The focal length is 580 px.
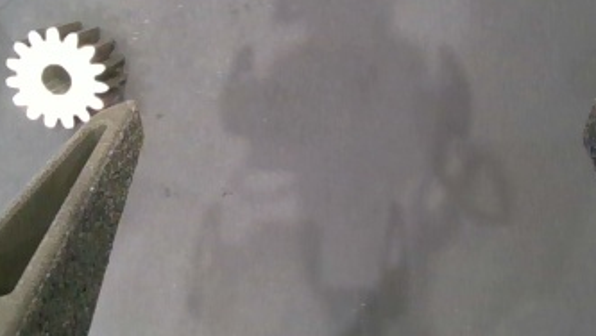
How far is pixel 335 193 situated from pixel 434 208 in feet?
0.187

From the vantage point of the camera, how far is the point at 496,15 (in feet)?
0.968

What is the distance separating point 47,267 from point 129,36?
24.8 centimetres

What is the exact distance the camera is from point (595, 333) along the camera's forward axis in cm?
35.5

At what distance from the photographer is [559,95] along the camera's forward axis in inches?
12.11

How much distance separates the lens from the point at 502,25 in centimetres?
29.7

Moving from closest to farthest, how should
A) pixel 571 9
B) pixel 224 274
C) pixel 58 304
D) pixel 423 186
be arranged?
pixel 58 304, pixel 571 9, pixel 423 186, pixel 224 274

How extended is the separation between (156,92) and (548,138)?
0.217 m

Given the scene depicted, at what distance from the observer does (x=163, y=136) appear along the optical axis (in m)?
0.327

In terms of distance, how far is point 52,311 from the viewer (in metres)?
0.084

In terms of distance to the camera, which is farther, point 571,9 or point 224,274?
point 224,274

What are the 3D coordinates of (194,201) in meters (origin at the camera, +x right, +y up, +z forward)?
(-0.060, -0.019, 0.339)

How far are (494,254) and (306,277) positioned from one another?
0.112m

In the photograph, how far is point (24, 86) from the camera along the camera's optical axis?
0.290m

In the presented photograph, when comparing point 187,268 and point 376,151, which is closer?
point 376,151

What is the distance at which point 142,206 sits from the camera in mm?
342

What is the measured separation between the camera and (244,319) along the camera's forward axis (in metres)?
0.364

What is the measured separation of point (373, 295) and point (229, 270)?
88 mm

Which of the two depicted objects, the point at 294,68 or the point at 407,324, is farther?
the point at 407,324

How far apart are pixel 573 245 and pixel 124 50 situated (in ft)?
0.910

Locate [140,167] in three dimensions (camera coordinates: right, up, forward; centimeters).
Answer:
(-9.0, 0.1, 33.4)

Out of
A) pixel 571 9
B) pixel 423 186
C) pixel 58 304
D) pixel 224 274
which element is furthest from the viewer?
pixel 224 274

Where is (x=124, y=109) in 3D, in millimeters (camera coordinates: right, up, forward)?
(-37, 12, 123)
